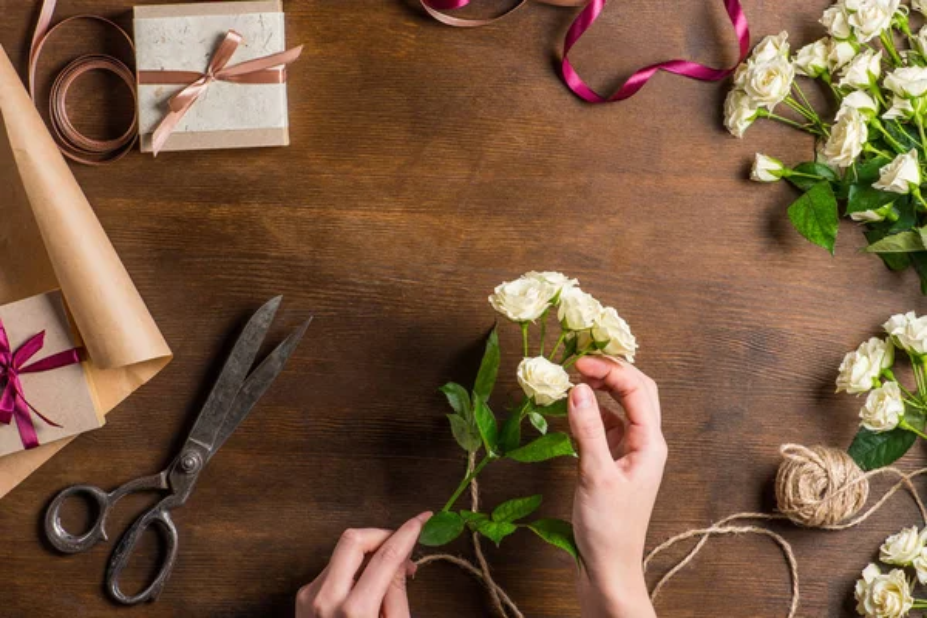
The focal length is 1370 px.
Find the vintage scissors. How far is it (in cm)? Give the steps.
Location: (187, 461)
Endpoints: (107, 587), (311, 319)
Size in the image = sqrt((311 - 107)^2 + (587 - 319)^2) = 337 px
True size ≈ 25.0 cm
Distance = focal length * true size / size in the image = 1370 * 25.0 / 337 = 101.6 cm
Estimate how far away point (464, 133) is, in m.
1.036
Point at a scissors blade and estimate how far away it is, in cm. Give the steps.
Location: (234, 376)
Endpoints: (198, 442), (274, 297)
Size in the image = sqrt((274 - 198)^2 + (442 - 297)^2) = 164 px
True size ≈ 12.1 cm
Distance = focal length * true size / size in the image = 1370 * 12.1 / 164 = 101.1 cm
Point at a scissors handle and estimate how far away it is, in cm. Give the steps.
Location: (101, 512)
Endpoints: (48, 536), (162, 473)
Size in the image = sqrt((162 - 48)^2 + (536 - 473)^2) = 130 px
True size ≈ 9.7 cm
Distance = focal length * true size / size in the image = 1370 * 9.7 / 130 = 102.2 cm
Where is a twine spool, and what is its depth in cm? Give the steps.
Location: (819, 485)
Endpoints: (776, 475), (867, 498)
Size in the image = sqrt((867 - 776)^2 + (498 - 475)^2) = 94 px
True size ≈ 7.0 cm
Distance = focal length * true size / size in the image = 1370 * 7.0 / 94 = 102.0 cm
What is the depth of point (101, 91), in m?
1.032
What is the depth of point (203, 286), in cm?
103.4
